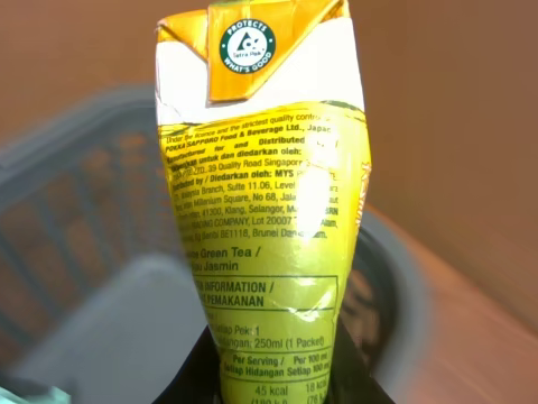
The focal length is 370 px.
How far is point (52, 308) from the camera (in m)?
0.387
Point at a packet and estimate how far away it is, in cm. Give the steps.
Position in the image: (261, 117)
Edge pixels: (176, 214), (364, 192)
Size in the image = sqrt((364 - 176)^2 + (214 - 192)^2) = 189 px
Real size ≈ 3.3 cm
Distance = focal length * real size / size in the image = 370 * 3.3 / 189 = 6.5 cm
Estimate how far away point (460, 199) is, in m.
0.581
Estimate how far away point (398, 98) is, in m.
0.562
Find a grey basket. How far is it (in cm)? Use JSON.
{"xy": [45, 267], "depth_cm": 34.6}
